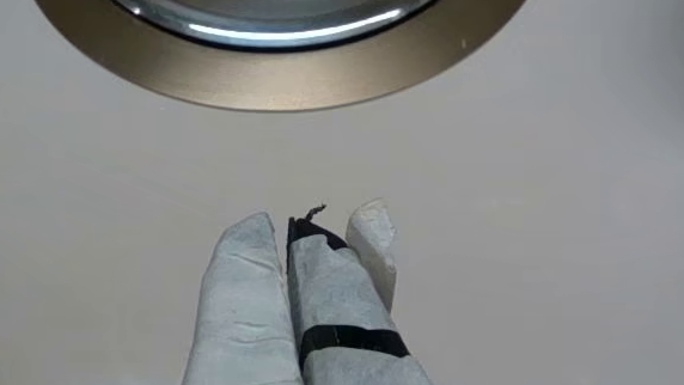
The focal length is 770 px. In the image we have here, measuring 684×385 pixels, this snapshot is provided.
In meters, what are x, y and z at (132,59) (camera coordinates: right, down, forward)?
(-0.104, -0.066, 0.378)

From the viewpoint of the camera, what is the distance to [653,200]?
1.191 ft

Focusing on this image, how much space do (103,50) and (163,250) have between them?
114 millimetres

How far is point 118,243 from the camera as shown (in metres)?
0.332

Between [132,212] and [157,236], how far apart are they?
17mm

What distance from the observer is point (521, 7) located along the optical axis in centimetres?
40.8

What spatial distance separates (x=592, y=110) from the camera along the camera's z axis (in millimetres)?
383

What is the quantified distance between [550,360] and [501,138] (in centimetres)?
10.6

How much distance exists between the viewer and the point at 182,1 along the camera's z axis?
387mm

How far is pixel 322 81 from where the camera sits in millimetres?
379

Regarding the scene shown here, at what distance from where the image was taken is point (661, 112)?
38.5cm

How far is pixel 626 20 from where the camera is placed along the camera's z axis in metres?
0.409

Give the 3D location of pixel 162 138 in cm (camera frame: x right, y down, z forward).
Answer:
(-8.6, -2.6, 35.9)

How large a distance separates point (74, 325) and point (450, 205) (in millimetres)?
173

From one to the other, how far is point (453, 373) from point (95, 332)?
0.493 feet

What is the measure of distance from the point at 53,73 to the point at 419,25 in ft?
0.595

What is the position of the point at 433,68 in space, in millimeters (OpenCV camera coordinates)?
(41, -58, 386)

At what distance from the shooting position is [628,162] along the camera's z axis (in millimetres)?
371
